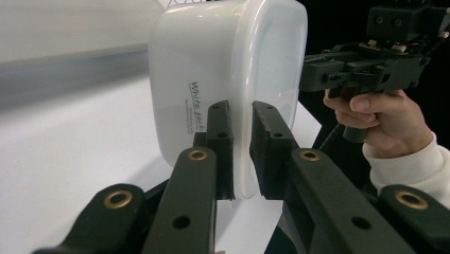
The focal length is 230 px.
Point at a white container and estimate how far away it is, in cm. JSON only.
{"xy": [227, 44], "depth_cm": 12.4}
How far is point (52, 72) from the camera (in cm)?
23.9
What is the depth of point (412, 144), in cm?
26.3
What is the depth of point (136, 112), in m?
0.273
